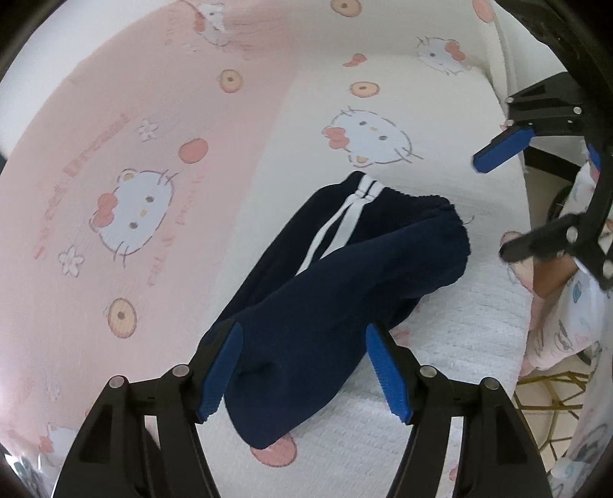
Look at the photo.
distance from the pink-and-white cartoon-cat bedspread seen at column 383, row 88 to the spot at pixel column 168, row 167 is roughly 15.2 in
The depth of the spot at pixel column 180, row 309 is 10.8 in.
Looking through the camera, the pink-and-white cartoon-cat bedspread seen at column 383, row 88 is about 11.8 in away.
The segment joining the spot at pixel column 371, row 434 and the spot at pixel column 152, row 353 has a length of 11.6 in.
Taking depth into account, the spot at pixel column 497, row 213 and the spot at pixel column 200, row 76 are 21.0 in apart.
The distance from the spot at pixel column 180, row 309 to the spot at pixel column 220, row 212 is 5.8 in.
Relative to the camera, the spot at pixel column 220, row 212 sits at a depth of 12.4 in.
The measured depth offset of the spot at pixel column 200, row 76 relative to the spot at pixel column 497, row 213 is 6.1 in.
